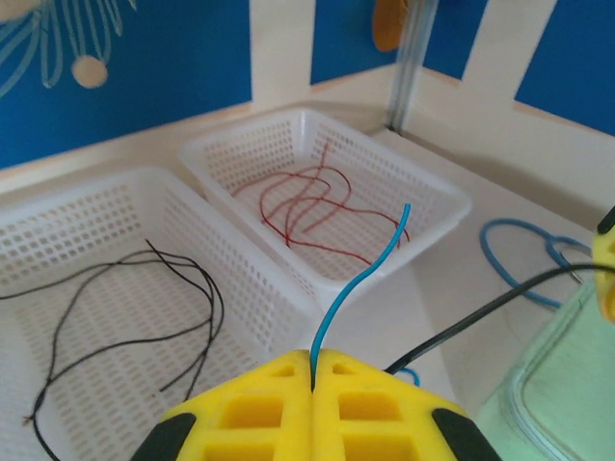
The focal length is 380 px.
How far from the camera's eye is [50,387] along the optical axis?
14.47 inches

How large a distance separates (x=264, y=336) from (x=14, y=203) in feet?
1.035

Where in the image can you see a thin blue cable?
[349,286]

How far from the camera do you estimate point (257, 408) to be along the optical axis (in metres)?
0.073

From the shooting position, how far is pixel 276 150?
650mm

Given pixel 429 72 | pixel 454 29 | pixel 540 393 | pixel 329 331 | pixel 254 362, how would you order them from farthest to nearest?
pixel 429 72 > pixel 454 29 > pixel 329 331 > pixel 254 362 > pixel 540 393

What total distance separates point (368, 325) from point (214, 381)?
0.610ft

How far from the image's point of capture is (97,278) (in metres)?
0.472

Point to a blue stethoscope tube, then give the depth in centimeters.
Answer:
[520,250], 57.3 centimeters

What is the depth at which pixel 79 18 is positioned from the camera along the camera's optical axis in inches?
15.94

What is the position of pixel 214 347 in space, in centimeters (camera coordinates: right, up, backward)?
(-10.1, -12.8, -41.3)

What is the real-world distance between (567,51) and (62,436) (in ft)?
2.779

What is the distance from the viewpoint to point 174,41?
48.4 cm

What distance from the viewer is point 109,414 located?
1.156 feet

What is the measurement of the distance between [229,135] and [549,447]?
0.523m

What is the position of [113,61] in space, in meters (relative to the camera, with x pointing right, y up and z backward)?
(-0.232, 0.202, -0.449)

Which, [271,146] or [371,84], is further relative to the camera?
[371,84]

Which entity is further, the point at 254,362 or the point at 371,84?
the point at 371,84

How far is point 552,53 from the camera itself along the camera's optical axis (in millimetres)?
628
